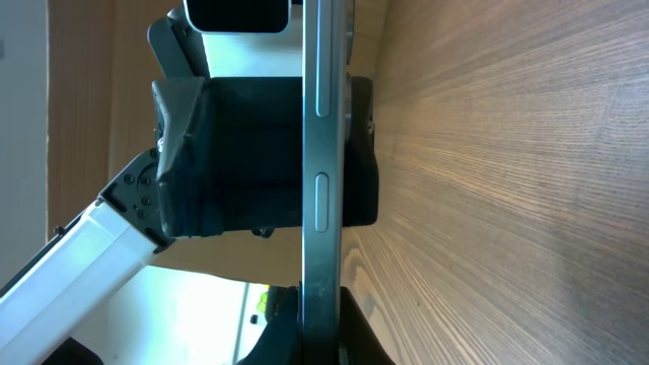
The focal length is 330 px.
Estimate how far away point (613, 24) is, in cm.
22.2
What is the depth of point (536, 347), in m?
0.237
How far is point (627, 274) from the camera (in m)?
0.188
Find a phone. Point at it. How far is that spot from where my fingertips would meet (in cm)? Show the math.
Where the fingertips would meet: pixel (320, 302), depth ~ 9.5 cm
Phone: pixel (215, 15), depth ~ 13.5 cm
Ahead = object depth - fingertip depth = 13.5 - 9.5 = 4.0 cm
Right of the fingertips ~ -4.4 cm
Down from the fingertips ~ -10.3 cm
Straight-line distance = sqrt(ahead**2 + right**2 + down**2) = sqrt(4.0**2 + (-4.4)**2 + (-10.3)**2) = 11.9 cm
